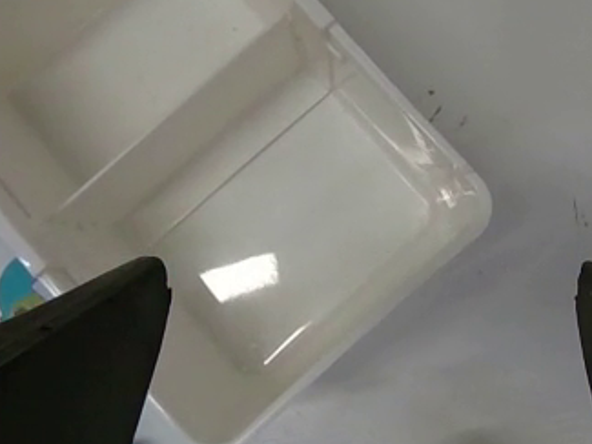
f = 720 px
How much distance separates the camera from the point at x=472, y=361 in inches? Answer: 13.4
How much is the distance from the point at x=33, y=301 to the point at x=62, y=277 in inches? Answer: 2.6
How far back from the lens is the point at x=359, y=221 in inches? Answer: 13.8
Is it the case that the point at x=33, y=301 is closer to the camera than the point at x=62, y=277? Return a boolean. Answer: False
Distance of the point at x=472, y=361 relative to the point at x=97, y=379 in inches? Answer: 9.8
Estimate the distance from the camera to the point at x=430, y=406. Give it in inches. Answer: 13.4
is the camera less than 20 inches away from the point at x=569, y=150
Return a boolean. Answer: True
